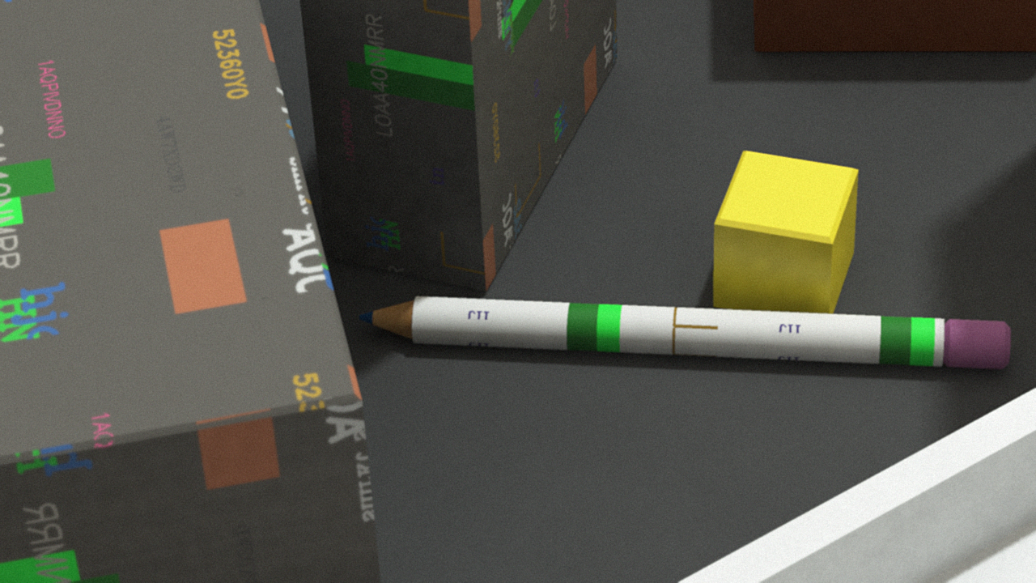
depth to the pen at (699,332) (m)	0.478
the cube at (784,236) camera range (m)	0.476
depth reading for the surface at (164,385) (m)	0.379
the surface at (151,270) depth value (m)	0.397
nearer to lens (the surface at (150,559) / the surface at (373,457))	surface at (150,559)
